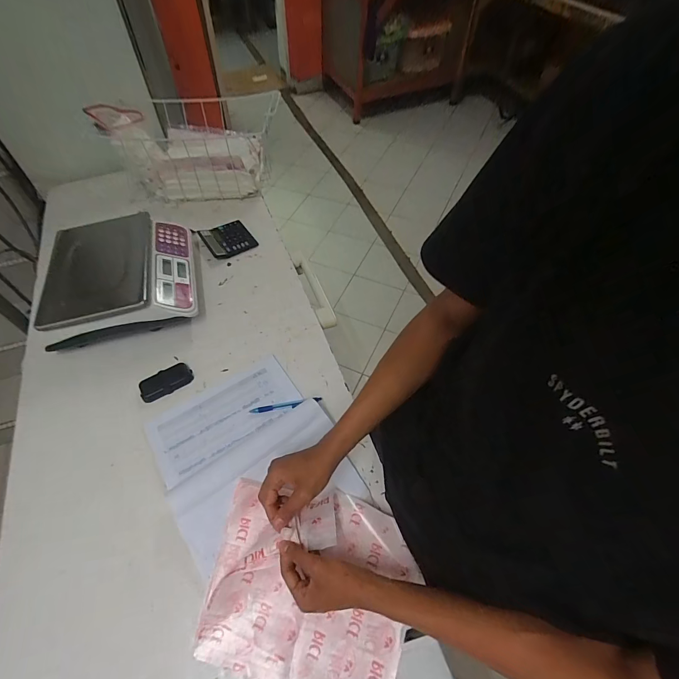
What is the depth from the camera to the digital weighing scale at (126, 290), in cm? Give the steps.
Opposite edges: (33, 316), (199, 278)
Real span across the view ≈ 40.4 cm
Span in pixels = √((199 - 33)² + (316 - 278)²) = 170 px
Focal length ≈ 350 px
Depth = focal length · real span / span in pixels = 350 · 40.4 / 170 = 83.2 cm
